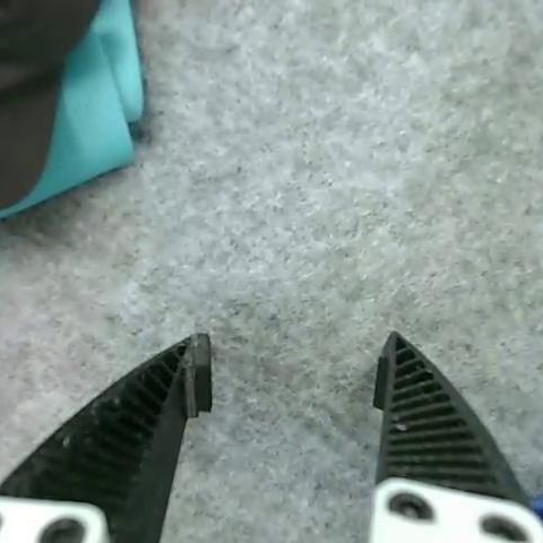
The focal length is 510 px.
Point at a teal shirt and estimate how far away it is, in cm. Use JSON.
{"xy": [91, 125], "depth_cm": 10.5}
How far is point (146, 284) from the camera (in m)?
0.127
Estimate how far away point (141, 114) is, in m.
0.113
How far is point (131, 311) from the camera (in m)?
0.128
